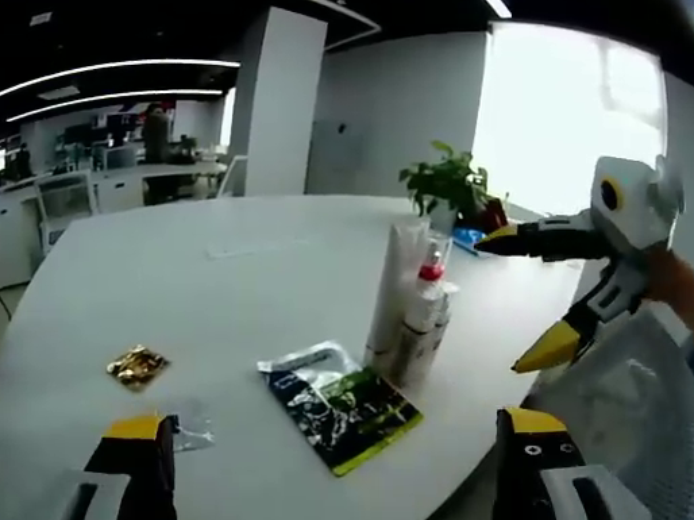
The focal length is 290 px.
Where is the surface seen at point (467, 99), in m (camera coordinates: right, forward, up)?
(1.146, 2.226, 1.535)

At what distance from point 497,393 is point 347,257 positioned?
0.448 meters

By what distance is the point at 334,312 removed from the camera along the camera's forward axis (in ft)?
1.442

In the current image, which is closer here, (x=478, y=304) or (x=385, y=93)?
(x=478, y=304)

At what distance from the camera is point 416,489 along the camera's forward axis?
0.185m

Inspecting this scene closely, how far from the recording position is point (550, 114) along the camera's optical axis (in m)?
1.724

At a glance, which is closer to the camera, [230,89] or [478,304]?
[478,304]

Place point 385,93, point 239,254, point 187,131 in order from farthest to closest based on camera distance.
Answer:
1. point 187,131
2. point 385,93
3. point 239,254

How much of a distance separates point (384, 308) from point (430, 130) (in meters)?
2.772

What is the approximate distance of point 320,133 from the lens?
142.21 inches

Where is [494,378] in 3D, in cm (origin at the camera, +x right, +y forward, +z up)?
(20.9, 33.6, -16.1)

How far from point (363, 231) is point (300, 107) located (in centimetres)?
249.2

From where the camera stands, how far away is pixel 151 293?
39.7 cm

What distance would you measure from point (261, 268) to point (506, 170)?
93.76 inches

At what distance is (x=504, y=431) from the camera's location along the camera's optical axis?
80 mm

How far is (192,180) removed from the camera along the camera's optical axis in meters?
3.168

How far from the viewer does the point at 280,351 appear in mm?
337

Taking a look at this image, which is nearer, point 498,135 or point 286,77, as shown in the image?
point 498,135

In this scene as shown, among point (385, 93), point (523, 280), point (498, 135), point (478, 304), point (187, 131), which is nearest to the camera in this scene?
point (478, 304)

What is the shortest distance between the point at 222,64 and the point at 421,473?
5772 millimetres

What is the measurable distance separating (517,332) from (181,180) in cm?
371.7

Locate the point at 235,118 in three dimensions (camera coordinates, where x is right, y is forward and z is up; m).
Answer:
(-1.213, 2.746, 1.610)

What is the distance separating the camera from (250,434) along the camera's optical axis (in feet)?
0.717
